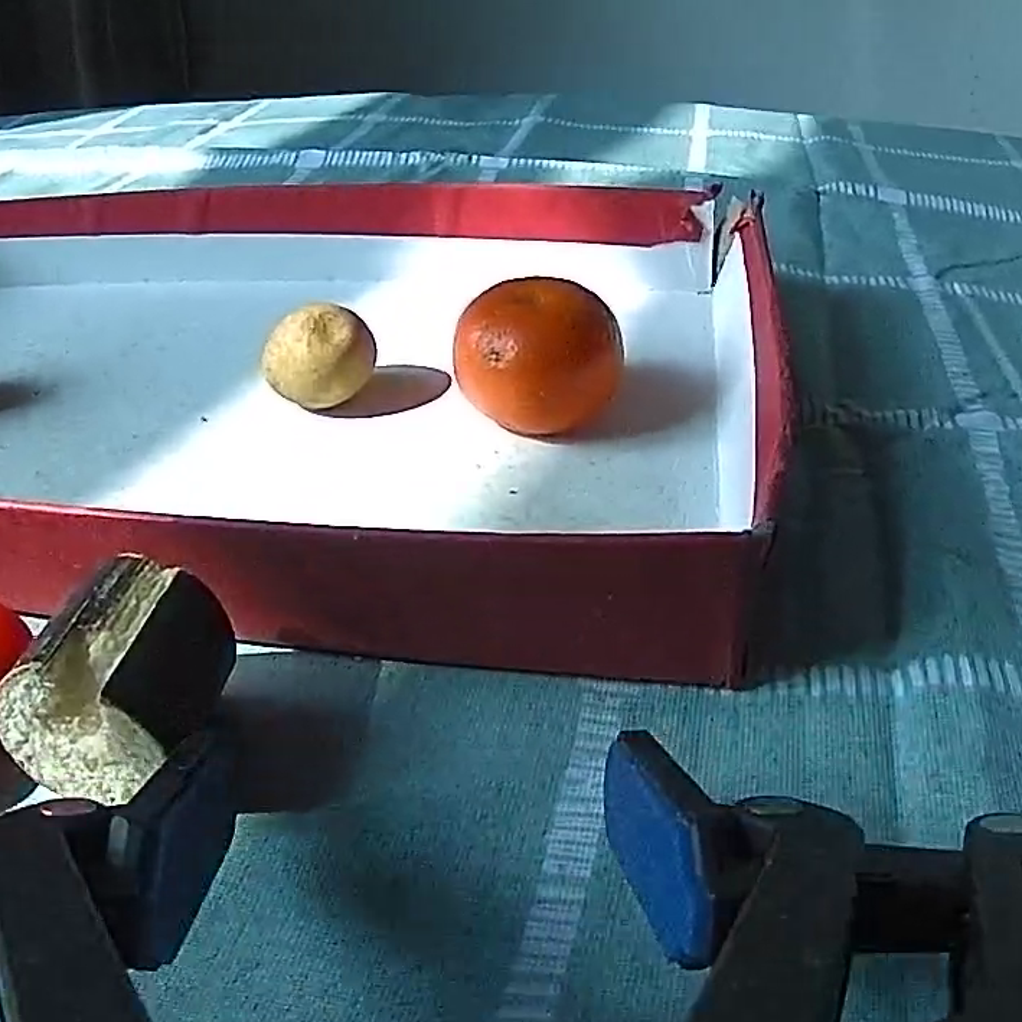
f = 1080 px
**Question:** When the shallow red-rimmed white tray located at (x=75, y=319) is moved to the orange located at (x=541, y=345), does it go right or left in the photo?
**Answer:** right

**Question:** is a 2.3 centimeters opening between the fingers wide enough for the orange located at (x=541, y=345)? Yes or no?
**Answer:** no

